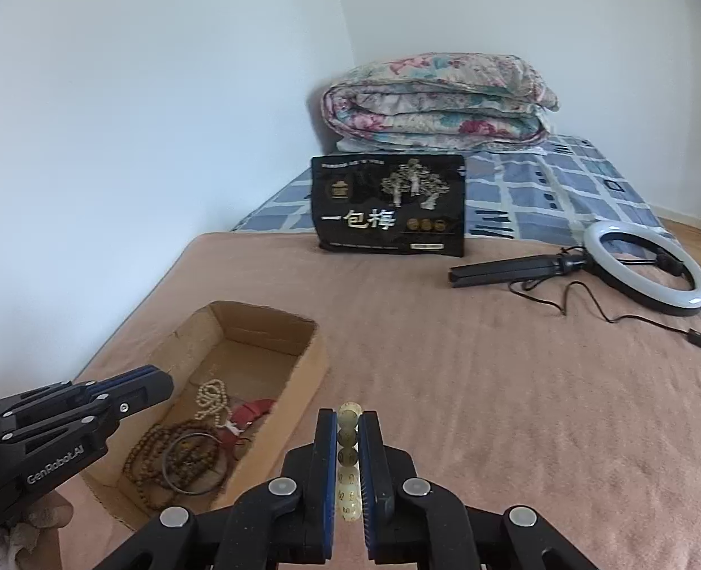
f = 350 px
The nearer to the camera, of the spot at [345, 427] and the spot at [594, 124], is the spot at [345, 427].
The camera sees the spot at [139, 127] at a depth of 521 mm.
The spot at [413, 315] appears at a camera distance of 420 mm.
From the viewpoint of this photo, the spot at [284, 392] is 277 mm away.
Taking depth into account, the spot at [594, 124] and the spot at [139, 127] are 1621 mm apart.
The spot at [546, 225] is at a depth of 582 mm.
